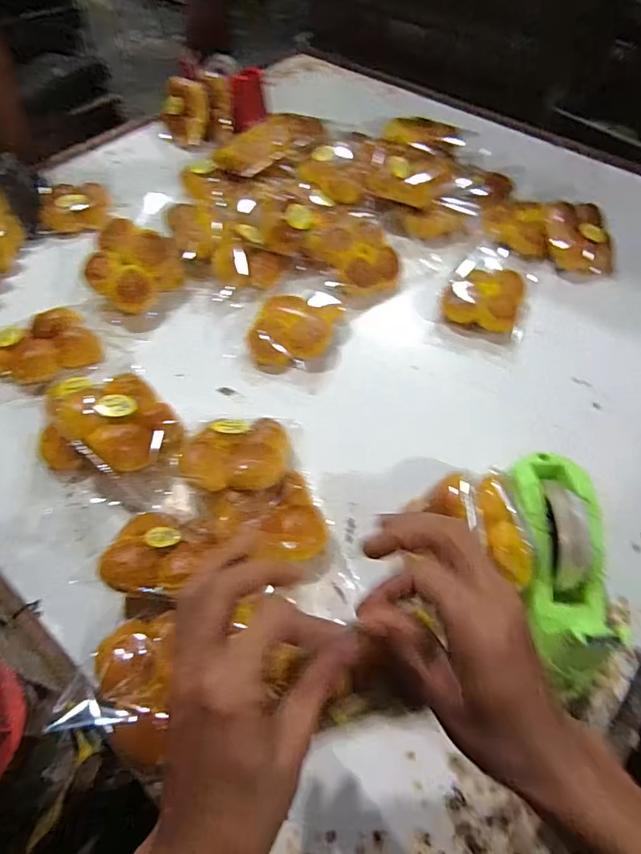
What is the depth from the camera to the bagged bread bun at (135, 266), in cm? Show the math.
Edge pixels: (91, 253), (178, 291)
Physical size across the view ≈ 13.2 cm
Apparent size = √((178 − 91)² + (291 − 253)²) = 95 px
Focal length ≈ 500 px
Depth = focal length × physical size / apparent size = 500 × 13.2 / 95 = 69.5 cm
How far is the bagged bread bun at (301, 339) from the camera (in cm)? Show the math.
Edge pixels: (246, 333), (340, 333)
Physical size across the view ≈ 12.5 cm
Apparent size = 340 − 246 = 94 px
Depth = focal length × physical size / apparent size = 500 × 12.5 / 94 = 66.5 cm
